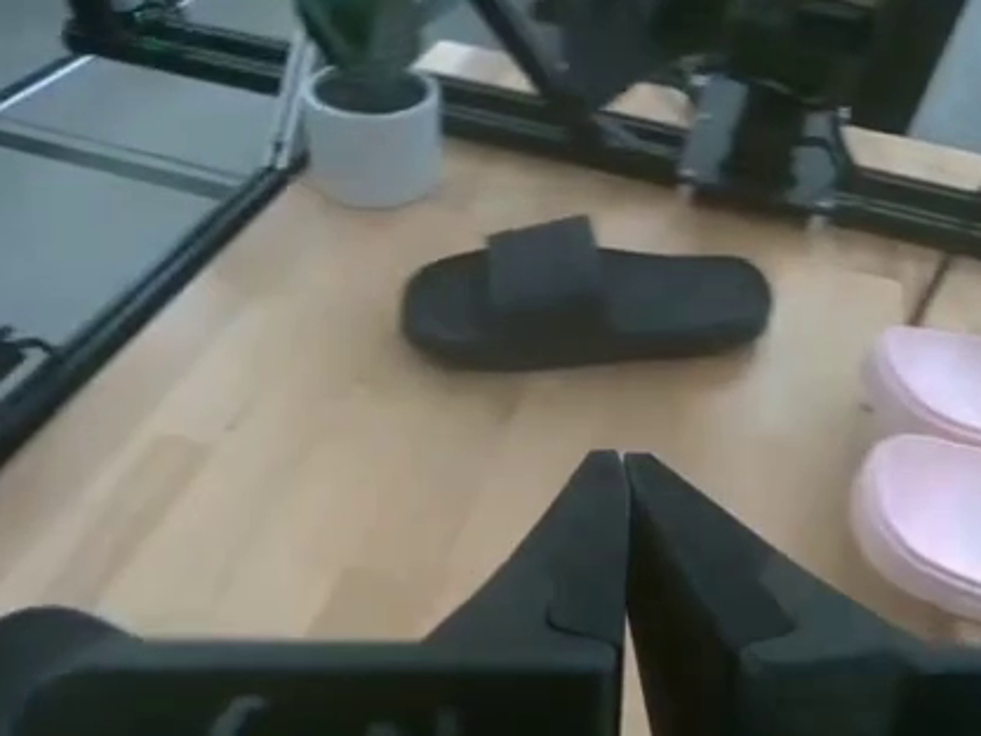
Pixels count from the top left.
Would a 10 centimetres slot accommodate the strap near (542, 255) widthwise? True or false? true
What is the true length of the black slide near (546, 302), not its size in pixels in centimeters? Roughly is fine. 23 centimetres
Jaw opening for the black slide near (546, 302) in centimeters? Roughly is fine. 9 centimetres
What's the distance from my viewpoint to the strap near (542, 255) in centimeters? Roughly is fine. 46 centimetres
